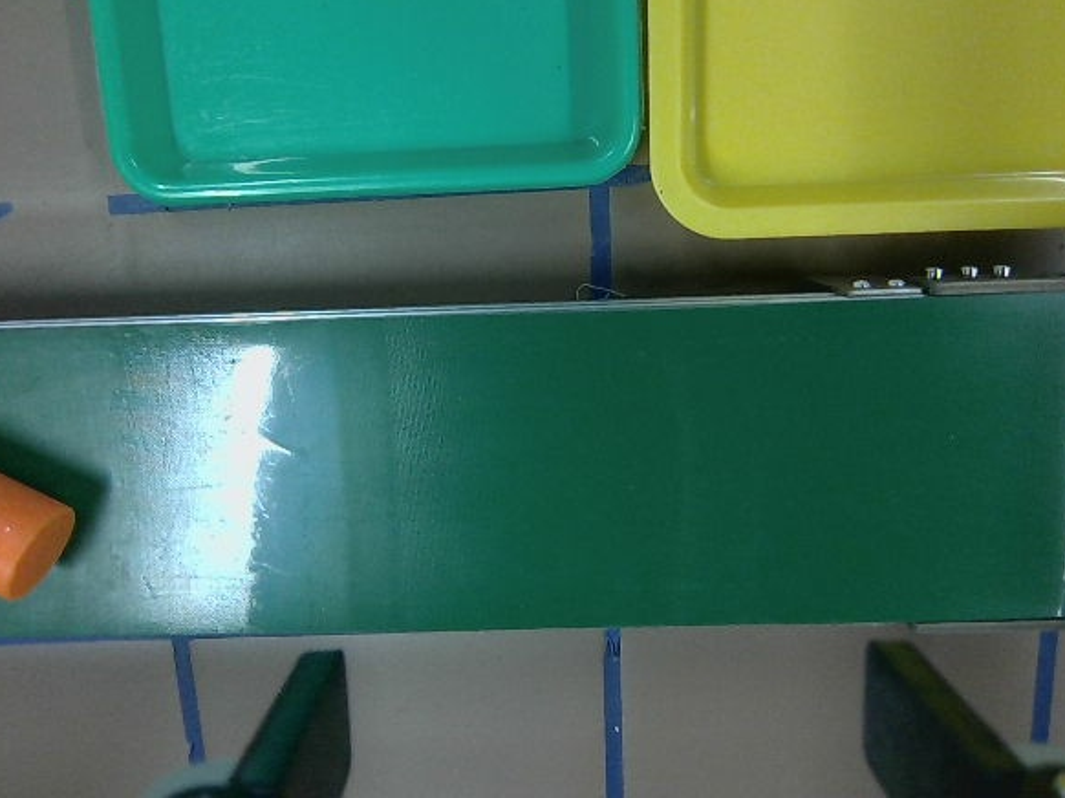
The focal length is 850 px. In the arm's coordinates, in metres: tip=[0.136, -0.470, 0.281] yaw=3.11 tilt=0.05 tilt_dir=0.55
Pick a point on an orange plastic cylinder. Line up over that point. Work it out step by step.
Orange plastic cylinder: pixel (8, 528)
Going straight down, the gripper lands at: (587, 420)
Error right in the picture ≈ -0.251 m
Error up in the picture ≈ -0.039 m
Picture right, in the arm's axes = (cos(yaw), sin(yaw)) = (cos(3.11), sin(3.11)) = (-1.000, 0.032)
Picture up, in the arm's axes = (-sin(yaw), cos(yaw)) = (-0.032, -1.000)
Move = error right × picture right + error up × picture up = -0.251 × (-1.000, 0.032) + (-0.039) × (-0.032, -1.000) = (0.252, 0.031) m
New position = tip + move = (0.136, -0.470) + (0.252, 0.031) = (0.388, -0.439) m
Distance to move = √(0.252² + 0.031²) = 0.254 m
Already lined up (within 0.02 m)? 0.254 ≥ 0.02, so no
